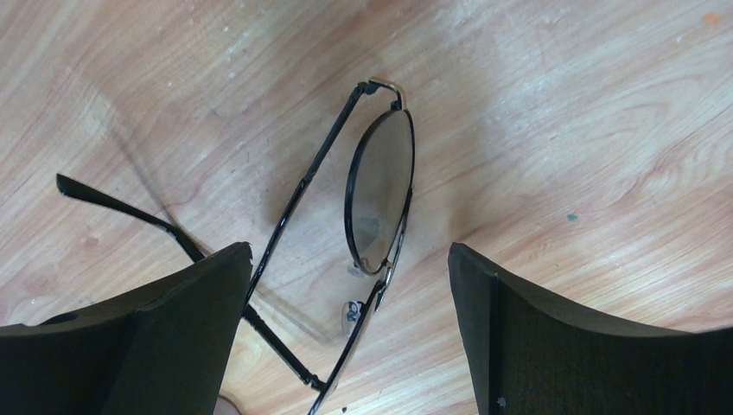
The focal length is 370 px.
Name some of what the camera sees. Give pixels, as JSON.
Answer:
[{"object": "sunglasses", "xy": [381, 199]}]

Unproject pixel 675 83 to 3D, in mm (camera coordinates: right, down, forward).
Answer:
(102, -40, 120)

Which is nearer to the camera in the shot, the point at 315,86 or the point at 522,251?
the point at 315,86

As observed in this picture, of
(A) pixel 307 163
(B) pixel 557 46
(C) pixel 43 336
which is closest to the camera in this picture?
(C) pixel 43 336

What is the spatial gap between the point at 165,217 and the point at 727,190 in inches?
8.82

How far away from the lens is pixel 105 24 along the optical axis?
128 millimetres

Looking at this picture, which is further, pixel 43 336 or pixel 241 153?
pixel 241 153

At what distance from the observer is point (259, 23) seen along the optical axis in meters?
0.123

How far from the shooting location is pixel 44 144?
15.2cm

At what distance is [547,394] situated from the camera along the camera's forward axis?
72mm

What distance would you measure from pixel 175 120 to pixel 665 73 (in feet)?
0.564

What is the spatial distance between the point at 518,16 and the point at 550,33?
12 mm

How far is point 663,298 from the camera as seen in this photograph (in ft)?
0.527

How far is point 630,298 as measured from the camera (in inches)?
6.39

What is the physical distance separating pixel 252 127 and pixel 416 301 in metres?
0.105

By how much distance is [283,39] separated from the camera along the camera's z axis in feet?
0.410

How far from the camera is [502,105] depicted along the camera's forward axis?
0.129 metres

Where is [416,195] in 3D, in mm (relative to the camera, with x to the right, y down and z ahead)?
(21, -4, 148)
